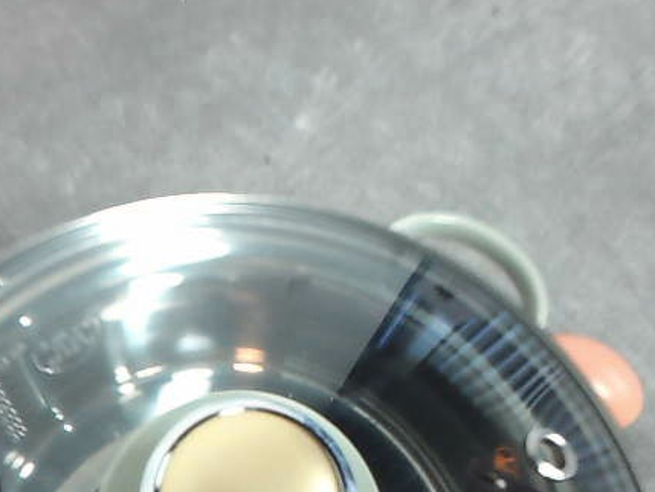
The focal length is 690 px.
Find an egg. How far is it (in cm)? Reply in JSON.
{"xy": [608, 376], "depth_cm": 33.7}
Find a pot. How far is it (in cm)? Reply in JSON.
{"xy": [483, 249], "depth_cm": 26.3}
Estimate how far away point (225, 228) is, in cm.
24.3
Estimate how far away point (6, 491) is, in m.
0.248
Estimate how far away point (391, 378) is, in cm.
26.3
